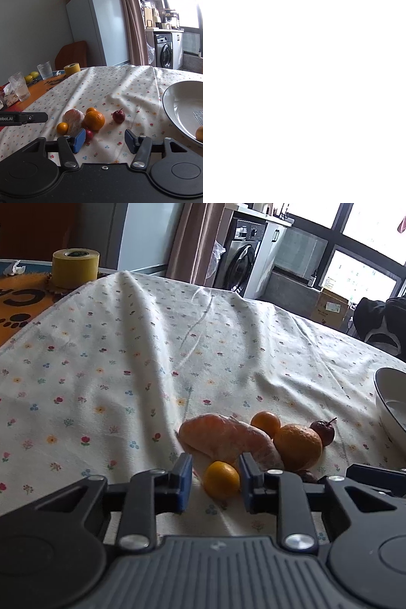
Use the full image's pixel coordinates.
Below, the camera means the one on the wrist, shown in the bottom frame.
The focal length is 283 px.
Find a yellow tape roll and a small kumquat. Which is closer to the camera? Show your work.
Yellow tape roll: pixel (76, 268), depth ≈ 35.9 cm
Small kumquat: pixel (221, 479), depth ≈ 17.3 cm
Compare the depths: 17.3 < 35.9
Closer to the camera: small kumquat
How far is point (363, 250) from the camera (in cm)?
217.5
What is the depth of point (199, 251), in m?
1.153
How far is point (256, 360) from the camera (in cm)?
32.4
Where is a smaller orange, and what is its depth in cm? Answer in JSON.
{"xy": [265, 423], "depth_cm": 22.6}
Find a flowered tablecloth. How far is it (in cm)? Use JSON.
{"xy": [129, 352], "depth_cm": 27.9}
